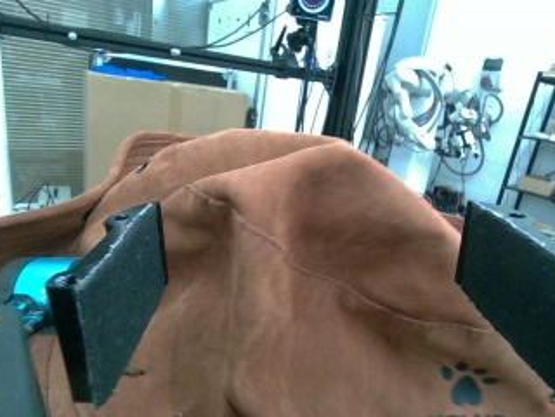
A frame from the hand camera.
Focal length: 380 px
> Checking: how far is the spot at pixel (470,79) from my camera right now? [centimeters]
323 centimeters.
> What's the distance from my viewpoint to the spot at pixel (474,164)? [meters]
3.30 meters.
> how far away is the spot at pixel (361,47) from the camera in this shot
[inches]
50 inches.
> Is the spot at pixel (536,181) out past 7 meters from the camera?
No.
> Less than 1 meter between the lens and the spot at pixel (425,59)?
No.
